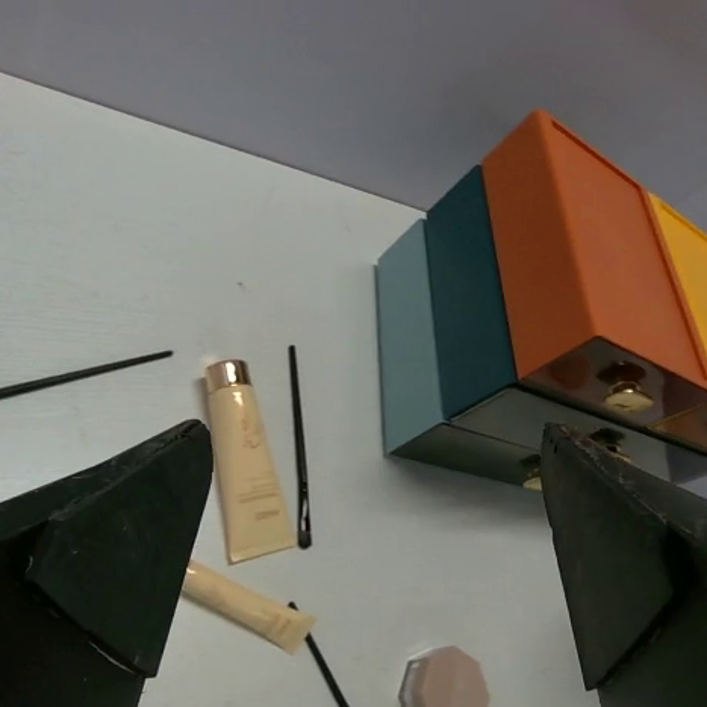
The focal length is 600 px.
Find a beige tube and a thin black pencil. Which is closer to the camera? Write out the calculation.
Beige tube: at (259, 529), depth ~ 42.7 cm
Thin black pencil: at (17, 389), depth ~ 37.8 cm
Compare the depths: 37.8 < 42.7
Closer: thin black pencil
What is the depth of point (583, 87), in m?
0.645
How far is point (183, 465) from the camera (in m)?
0.131
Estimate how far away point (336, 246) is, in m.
0.630
